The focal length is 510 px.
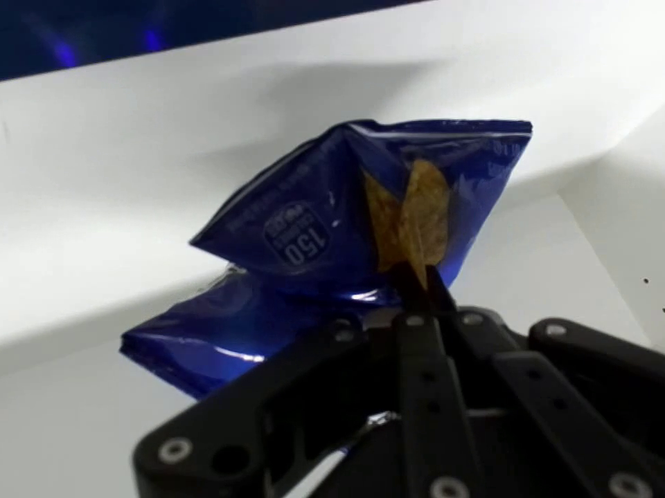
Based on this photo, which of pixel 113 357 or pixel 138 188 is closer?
pixel 138 188

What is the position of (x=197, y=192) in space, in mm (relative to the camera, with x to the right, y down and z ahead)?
(-74, -31, 276)

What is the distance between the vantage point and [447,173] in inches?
5.75

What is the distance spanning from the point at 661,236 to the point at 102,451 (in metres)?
0.527

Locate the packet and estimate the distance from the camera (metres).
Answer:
(298,228), 0.141 metres

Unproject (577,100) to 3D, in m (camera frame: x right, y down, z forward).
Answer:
(0.179, -0.109, 0.376)

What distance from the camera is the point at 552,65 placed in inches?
12.52

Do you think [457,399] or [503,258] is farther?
[503,258]

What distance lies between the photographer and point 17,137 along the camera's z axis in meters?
0.193

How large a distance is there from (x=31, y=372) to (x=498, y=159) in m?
0.403

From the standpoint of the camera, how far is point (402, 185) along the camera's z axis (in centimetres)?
14.3

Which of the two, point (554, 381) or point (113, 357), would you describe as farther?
point (113, 357)

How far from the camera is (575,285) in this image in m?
0.528

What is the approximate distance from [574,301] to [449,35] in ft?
1.190

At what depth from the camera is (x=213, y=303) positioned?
15.0 centimetres

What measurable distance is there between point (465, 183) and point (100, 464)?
0.383 metres

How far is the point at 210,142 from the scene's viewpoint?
0.244 metres

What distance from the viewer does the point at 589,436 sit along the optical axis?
0.266 ft
